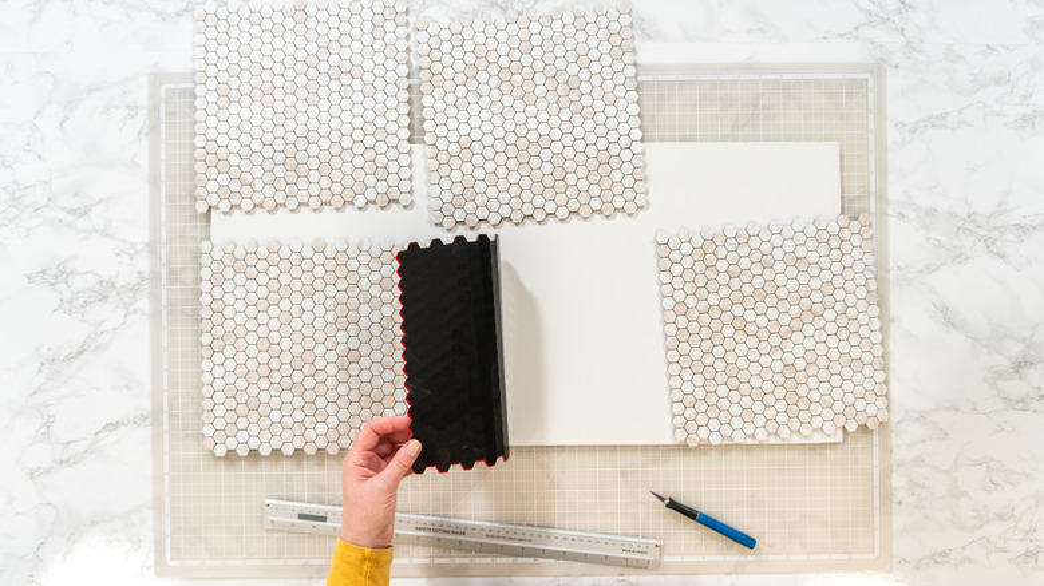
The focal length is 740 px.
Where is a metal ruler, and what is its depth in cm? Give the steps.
Position in the image: (477, 537)
Opposite edges: (265, 513), (659, 555)
Size in pixels = √((659 − 265)² + (555 − 513)²) = 396 px
True size ≈ 50.6 cm
Distance = focal length × true size ÷ size in pixels = 740 × 50.6 ÷ 396 = 94.6 cm
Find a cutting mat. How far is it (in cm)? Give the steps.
Position in the image: (541, 478)
Opposite edges: (155, 451), (884, 323)
Size in pixels = √((884 − 155)² + (451 − 323)²) = 740 px
True size ≈ 95.6 cm
Distance = focal length × true size ÷ size in pixels = 740 × 95.6 ÷ 740 = 95.6 cm
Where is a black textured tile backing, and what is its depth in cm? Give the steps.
Position in the image: (453, 351)
Opposite edges: (447, 246), (463, 466)
Size in pixels = √((463 − 447)² + (466 − 246)²) = 221 px
True size ≈ 25.3 cm
Distance = focal length × true size ÷ size in pixels = 740 × 25.3 ÷ 221 = 84.7 cm
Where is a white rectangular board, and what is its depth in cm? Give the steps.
Position in the image: (596, 282)
Opposite edges: (216, 240), (837, 213)
Size in pixels = √((837 − 216)² + (240 − 213)²) = 622 px
True size ≈ 79.2 cm
Distance = focal length × true size ÷ size in pixels = 740 × 79.2 ÷ 622 = 94.2 cm
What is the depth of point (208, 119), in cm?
93.9
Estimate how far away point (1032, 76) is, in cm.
96.2
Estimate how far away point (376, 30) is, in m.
0.947
